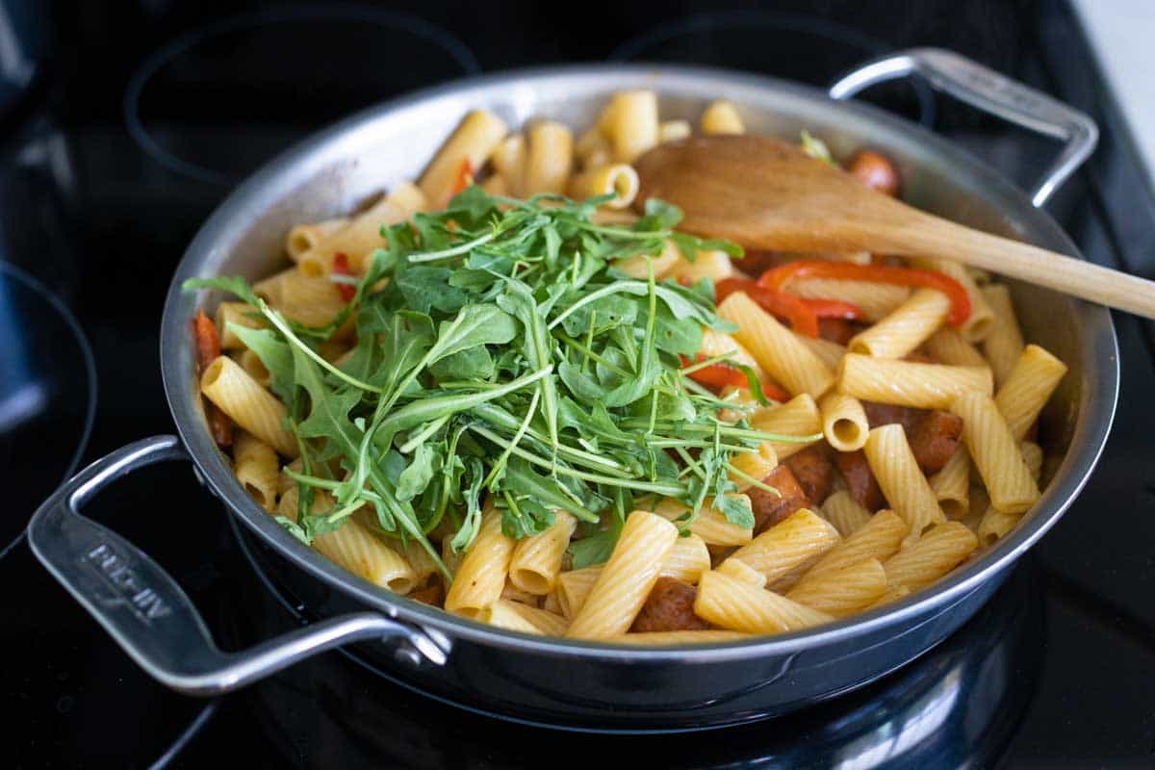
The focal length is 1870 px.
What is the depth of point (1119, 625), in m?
0.566
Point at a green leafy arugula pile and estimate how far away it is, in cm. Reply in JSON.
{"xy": [508, 376], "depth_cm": 55.6}
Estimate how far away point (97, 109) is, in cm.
77.0
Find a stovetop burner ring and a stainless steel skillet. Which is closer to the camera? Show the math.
Stovetop burner ring: at (775, 24), depth ≈ 82.1 cm
Stainless steel skillet: at (522, 655), depth ≈ 48.8 cm
Comparison: 48.8 < 82.1
Answer: stainless steel skillet
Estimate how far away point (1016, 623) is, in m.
0.567
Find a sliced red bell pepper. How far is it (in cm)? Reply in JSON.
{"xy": [876, 276], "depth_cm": 64.3}
